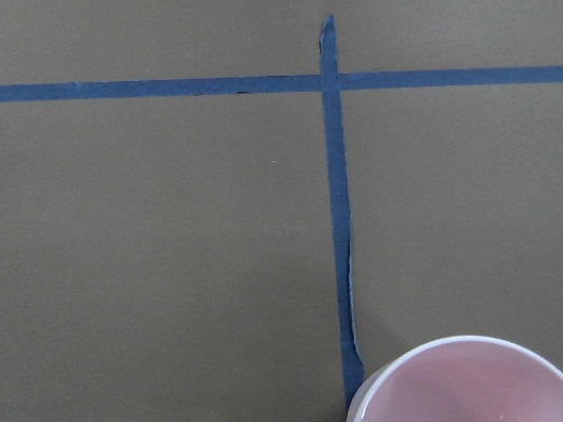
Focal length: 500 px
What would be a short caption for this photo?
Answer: Pink cup on a surface marked with blue tape
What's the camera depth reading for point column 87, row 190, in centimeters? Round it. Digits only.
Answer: 25
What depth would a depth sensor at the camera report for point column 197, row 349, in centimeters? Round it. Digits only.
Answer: 23
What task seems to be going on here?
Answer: It isn't clear, but the gripper may be about to handle, or have just handled, the round pink container on the taped surface.
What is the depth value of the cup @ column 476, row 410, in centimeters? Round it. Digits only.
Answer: 22
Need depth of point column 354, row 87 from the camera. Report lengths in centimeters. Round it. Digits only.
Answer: 27
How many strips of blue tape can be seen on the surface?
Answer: Two strips
